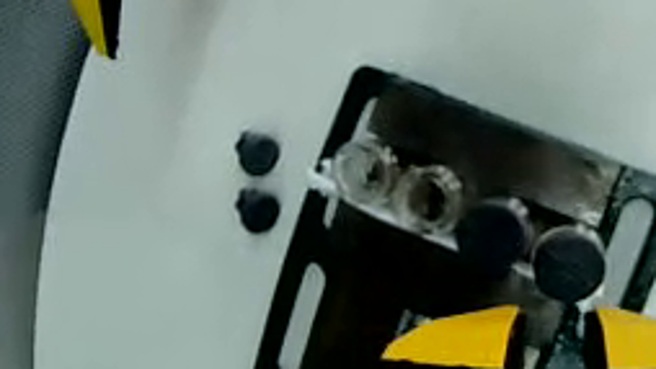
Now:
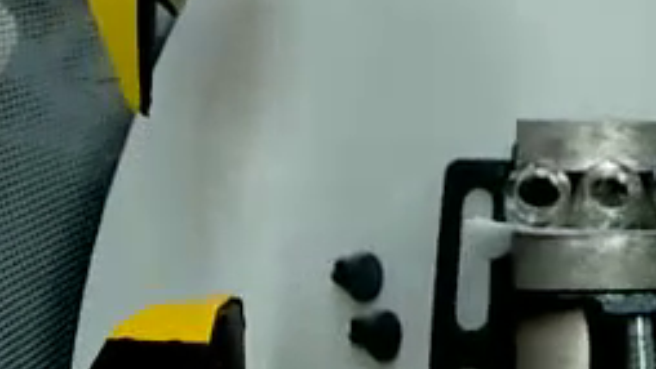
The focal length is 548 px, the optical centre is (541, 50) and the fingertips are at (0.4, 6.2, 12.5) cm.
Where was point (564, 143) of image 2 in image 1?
[424, 121]
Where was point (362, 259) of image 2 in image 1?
[261, 141]
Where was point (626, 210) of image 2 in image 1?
[439, 223]
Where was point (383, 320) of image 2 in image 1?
[262, 204]
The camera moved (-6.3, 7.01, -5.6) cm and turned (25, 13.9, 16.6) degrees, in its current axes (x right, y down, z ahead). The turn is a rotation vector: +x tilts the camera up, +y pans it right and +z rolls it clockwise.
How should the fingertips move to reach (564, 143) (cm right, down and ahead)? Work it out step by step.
Match in image 1: (424, 121)
Lens distortion: small
Corrected for the turn = (424, 121) rotated by (-25, -13.9, -16.6) degrees = (309, 483)
Parallax in y = 483 - 143 = 340 px
Pixels from centre = 483 - 50 = 433 px
Depth = (focal length * move down - pixels from centre * move ahead) / parallax = (548 * 7.01 - 433 * (-5.6)) / 340 = (3841.48 - (-2424.8)) / 340 = 6266.28 / 340 = 18.4 cm
Right of the camera = (x - centre x) * depth / focal length = (564 - 541) * 18.4 / 548 = 0.8 cm
Down from the camera = (y - centre y) * depth / focal length = (143 - 50) * 18.4 / 548 = 3.1 cm
From the fingertips = (right, down, depth) - fingertips = (0.8, 3.1, 18.4) - (0.4, 6.2, 12.5) = (0.4, -3.1, 5.9) cm
Is that point where the fingertips would close? no
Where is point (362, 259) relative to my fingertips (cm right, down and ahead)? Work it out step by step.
Match in image 1: (261, 141)
Lens distortion: large, but it has little effect on this depth
Corrected for the turn = (261, 141) rotated by (-25, -13.9, -16.6) degrees = (57, 628)
Parallax in y = 628 - 259 = 369 px
Pixels from centre = 628 - 50 = 578 px
Depth = (focal length * move down - pixels from centre * move ahead) / parallax = (548 * 7.01 - 578 * (-5.6)) / 369 = (3841.48 - (-3236.8)) / 369 = 7078.28 / 369 = 19.2 cm
Right of the camera ≈ -6.9 cm
Down from the camera ≈ 8.0 cm
From the fingertips = (right, down, depth) - fingertips = (-6.9, 8.0, 19.2) - (0.4, 6.2, 12.5) = (-7.3, 1.8, 6.7) cm
Is that point where the fingertips would close? no
